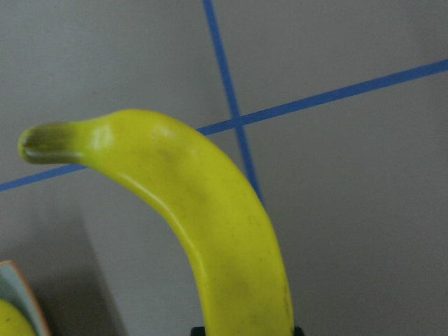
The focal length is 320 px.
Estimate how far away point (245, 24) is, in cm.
33.5
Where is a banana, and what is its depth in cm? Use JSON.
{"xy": [159, 157], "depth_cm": 13.1}
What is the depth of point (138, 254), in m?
0.379
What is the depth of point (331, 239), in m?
0.308
